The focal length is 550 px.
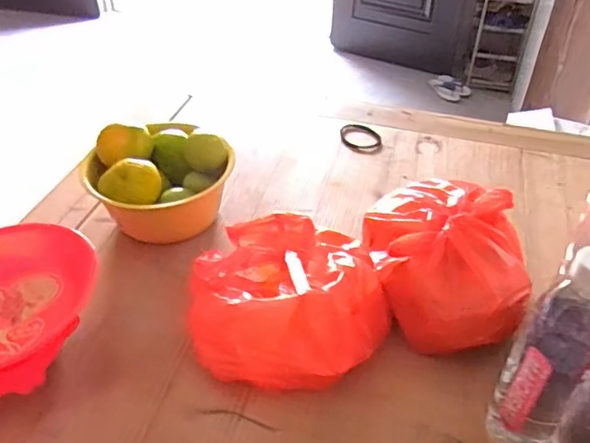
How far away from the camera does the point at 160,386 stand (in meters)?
0.549

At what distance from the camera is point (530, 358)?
1.370 ft

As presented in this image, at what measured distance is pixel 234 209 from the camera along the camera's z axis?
76.8 cm

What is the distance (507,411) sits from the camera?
0.460 m

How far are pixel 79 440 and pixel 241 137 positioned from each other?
513 mm

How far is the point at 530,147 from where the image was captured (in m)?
0.891

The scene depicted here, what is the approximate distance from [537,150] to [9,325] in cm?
79.0

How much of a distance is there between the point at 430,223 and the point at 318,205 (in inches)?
8.49

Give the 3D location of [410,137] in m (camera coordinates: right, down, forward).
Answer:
(0.194, -0.142, 0.909)

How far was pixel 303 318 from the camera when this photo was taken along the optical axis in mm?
516

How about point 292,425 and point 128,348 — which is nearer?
point 292,425

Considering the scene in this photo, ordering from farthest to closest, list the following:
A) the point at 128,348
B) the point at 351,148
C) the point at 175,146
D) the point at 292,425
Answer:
the point at 351,148, the point at 175,146, the point at 128,348, the point at 292,425

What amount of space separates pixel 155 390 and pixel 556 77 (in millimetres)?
1825

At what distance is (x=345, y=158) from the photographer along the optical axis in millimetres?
845

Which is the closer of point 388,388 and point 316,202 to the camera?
point 388,388

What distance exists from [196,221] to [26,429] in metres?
0.304

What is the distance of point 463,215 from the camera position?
576 mm

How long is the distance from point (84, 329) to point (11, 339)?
74 millimetres

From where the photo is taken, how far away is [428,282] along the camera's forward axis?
54.6 cm

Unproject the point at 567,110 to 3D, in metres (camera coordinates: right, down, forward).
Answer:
(0.856, -0.349, 1.684)

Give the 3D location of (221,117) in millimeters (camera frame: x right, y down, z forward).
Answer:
(-126, -178, 943)

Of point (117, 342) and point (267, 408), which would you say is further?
point (117, 342)

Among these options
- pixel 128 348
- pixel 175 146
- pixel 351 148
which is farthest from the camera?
pixel 351 148
